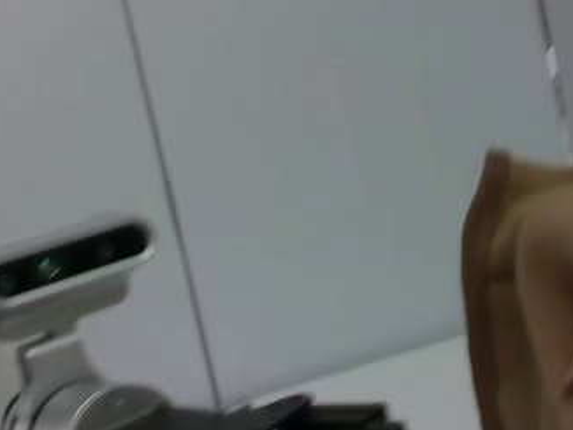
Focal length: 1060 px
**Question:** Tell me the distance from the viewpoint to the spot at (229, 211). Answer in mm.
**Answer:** 950

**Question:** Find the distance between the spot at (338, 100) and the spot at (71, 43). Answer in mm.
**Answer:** 243

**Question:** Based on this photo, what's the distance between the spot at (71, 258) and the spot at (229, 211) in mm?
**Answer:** 417

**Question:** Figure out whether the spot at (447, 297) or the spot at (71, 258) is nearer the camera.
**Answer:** spot at (71, 258)

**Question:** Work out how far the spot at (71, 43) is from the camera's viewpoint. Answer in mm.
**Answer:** 903

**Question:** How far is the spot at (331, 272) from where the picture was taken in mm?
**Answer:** 982

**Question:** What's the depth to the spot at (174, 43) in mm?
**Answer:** 929

